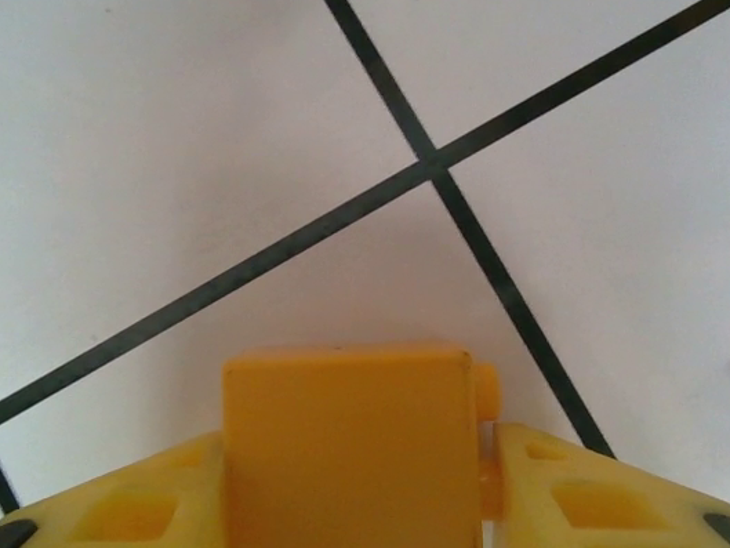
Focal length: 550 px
Find the distance between the surface at [420, 340] and the camera. Answer in centimeters. Leave out the unit.
9.8

Estimate how far the orange-yellow brick at [352, 456] lies from the surface at [643, 465] in the physical scene. Answer in centimeters. Leave out the unit.
5.4

Find the real distance, not the image one, between the surface at [100, 46] and the surface at [97, 330]. Answer in centimeters. Leave out the unit.
5.4

Estimate, in the real 3D scene, the distance from the surface at [599, 325] to the surface at [451, 214]. Answer in centimeters. Leave out the unit.
3.3

Is the orange-yellow brick at [352, 456] less than 20 cm out from the lens? Answer yes or no.
yes

From the camera, how far is the surface at [100, 46]? Answer in centimeters. Leave out the unit.
10.2

What depth would a depth sensor at the camera report for the surface at [643, 465]? Answer in centimeters. Leave out the unit.
9.7

Is the surface at [599, 325] less than 19 cm away from where the picture was taken? Answer yes or no.
yes

